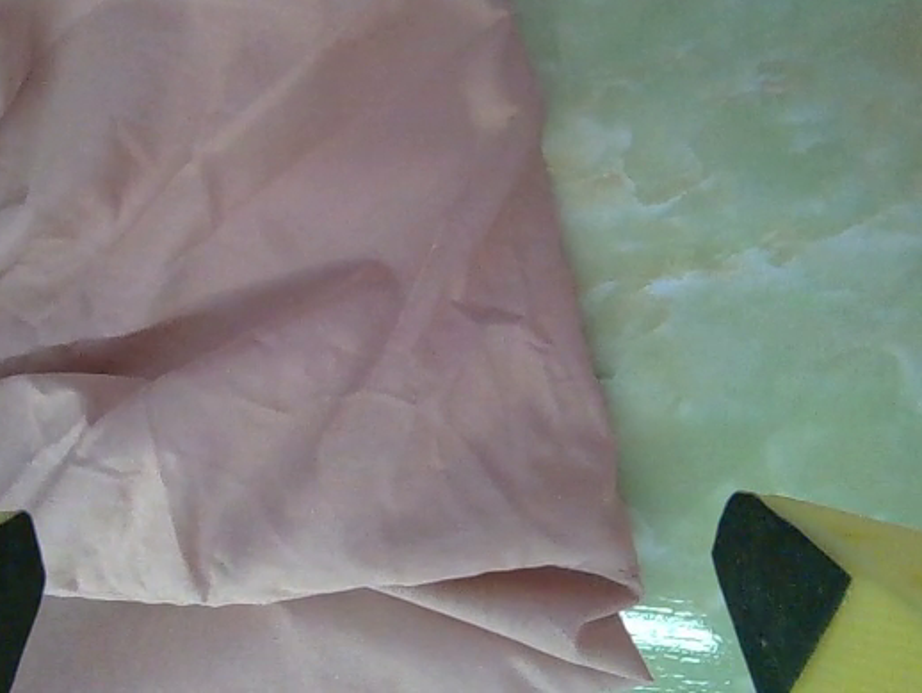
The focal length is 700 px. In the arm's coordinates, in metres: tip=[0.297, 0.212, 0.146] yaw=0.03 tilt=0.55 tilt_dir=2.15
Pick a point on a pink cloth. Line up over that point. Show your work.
Pink cloth: at (193, 278)
Where the gripper would land: (492, 405)
Error right in the picture: about -0.095 m
Error up in the picture: about 0.038 m
Picture right, in the arm's axes = (cos(yaw), sin(yaw)) = (cos(0.03), sin(0.03)) = (1.000, 0.030)
Picture up, in the arm's axes = (-sin(yaw), cos(yaw)) = (-0.030, 1.000)
Move = error right * picture right + error up * picture up = -0.095 * (1.000, 0.030) + 0.038 * (-0.030, 1.000) = (-0.096, 0.035) m
New position = tip + move = (0.297, 0.212) + (-0.096, 0.035) = (0.201, 0.247) m
Distance to move = sqrt((-0.096)^2 + 0.035^2) = 0.102 m
Lined up before the move (within 0.02 m)? 0.102 >= 0.02, so no
